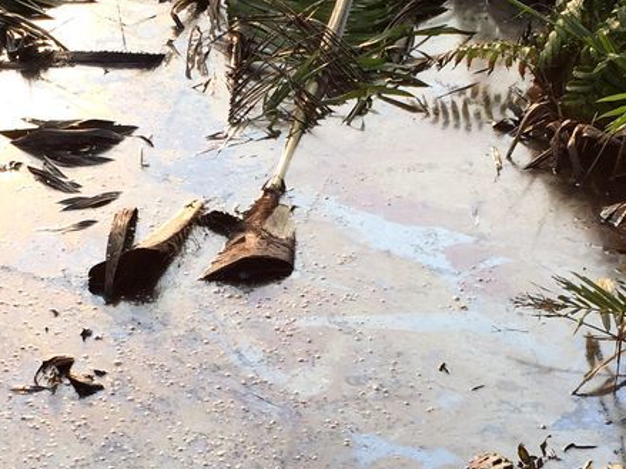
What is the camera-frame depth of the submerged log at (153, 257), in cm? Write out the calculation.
Opposite edges: (196, 200), (131, 302)
Actual size parallel to the image plane ≈ 30.7 cm
Apparent size = √((196 − 131)² + (302 − 200)²) = 121 px
Focal length ≈ 1370 px
Distance = focal length × actual size / apparent size = 1370 × 30.7 / 121 = 347.6 cm
